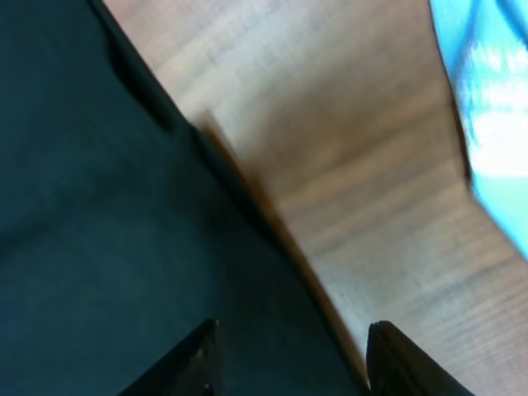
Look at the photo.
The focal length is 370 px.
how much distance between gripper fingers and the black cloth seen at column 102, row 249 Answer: It measures 9.9 centimeters.
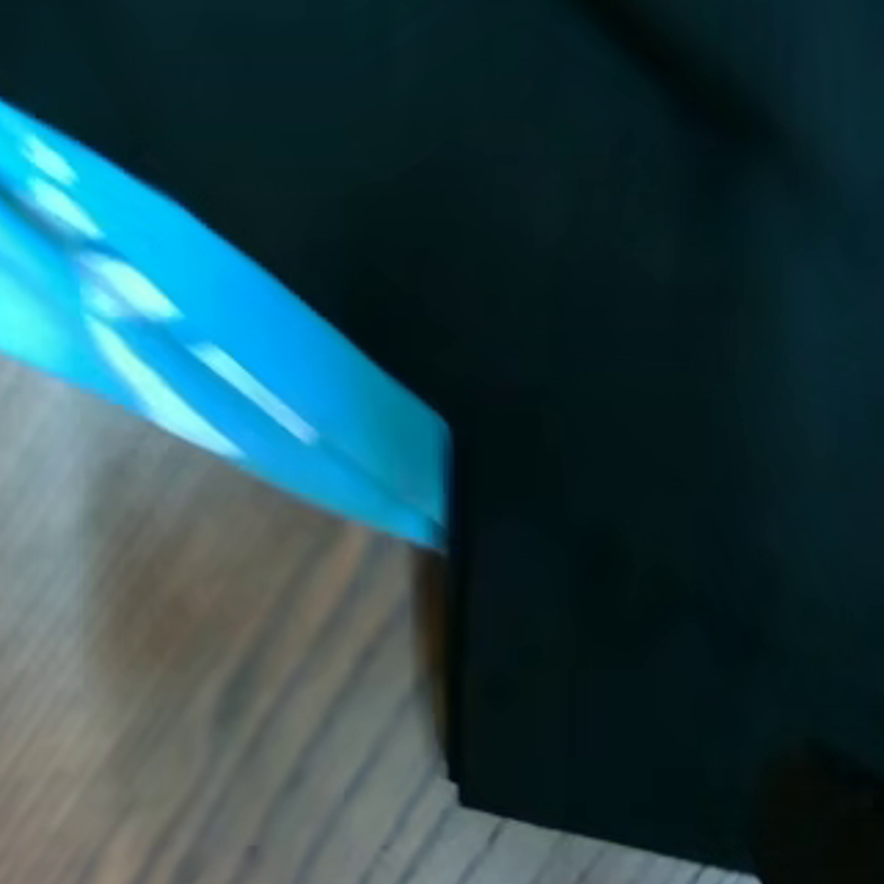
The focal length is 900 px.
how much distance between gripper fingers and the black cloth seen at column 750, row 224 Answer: It measures 12.6 centimeters.
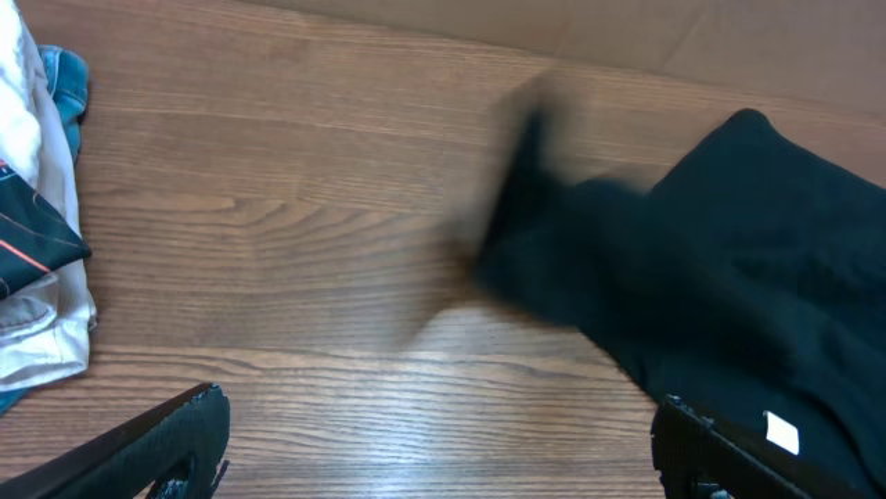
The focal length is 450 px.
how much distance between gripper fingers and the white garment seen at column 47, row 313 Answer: It measures 26.7 centimeters.
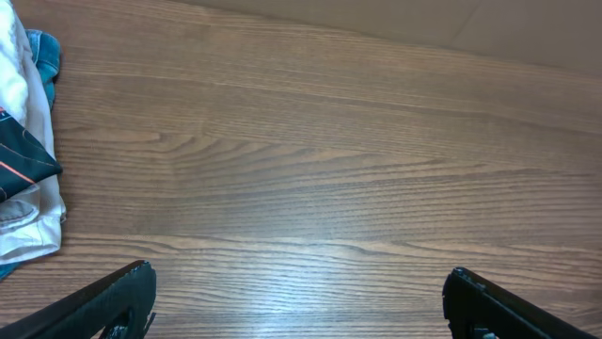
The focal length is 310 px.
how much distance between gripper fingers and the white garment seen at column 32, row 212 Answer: It measures 26.7 centimeters.
